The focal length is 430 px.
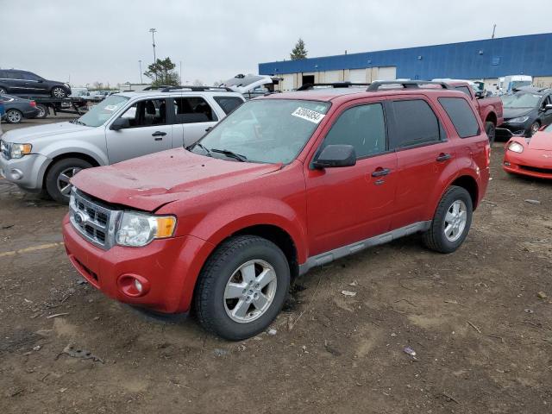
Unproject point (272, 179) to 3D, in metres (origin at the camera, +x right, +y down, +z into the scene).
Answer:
(-0.02, -0.20, 3.19)

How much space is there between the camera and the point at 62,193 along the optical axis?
671cm

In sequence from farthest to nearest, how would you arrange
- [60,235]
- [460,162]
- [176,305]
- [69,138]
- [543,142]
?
[543,142]
[69,138]
[60,235]
[460,162]
[176,305]

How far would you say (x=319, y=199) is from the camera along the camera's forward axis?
345 cm

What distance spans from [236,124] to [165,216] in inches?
70.7

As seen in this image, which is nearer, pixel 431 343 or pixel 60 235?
pixel 431 343

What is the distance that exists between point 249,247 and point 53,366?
1532 millimetres

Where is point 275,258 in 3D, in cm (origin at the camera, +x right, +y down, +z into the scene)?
(0, 38, 321)

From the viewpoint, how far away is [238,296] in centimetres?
309

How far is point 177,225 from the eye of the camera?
271 centimetres

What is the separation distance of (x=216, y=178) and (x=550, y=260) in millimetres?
3871

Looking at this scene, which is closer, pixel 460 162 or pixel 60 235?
pixel 460 162

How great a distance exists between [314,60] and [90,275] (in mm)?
59658

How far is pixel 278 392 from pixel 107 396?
1.04 meters

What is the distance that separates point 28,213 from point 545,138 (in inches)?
368

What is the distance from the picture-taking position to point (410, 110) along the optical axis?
428cm

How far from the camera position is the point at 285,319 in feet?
11.5

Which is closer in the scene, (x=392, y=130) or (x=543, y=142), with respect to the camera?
(x=392, y=130)

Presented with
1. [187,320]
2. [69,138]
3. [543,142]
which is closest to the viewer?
[187,320]

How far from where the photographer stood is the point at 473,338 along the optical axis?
3.28 meters

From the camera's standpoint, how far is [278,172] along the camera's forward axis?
324 cm

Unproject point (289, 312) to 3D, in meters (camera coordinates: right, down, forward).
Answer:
(0.11, 0.88, 3.62)

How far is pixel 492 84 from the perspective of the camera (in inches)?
1578
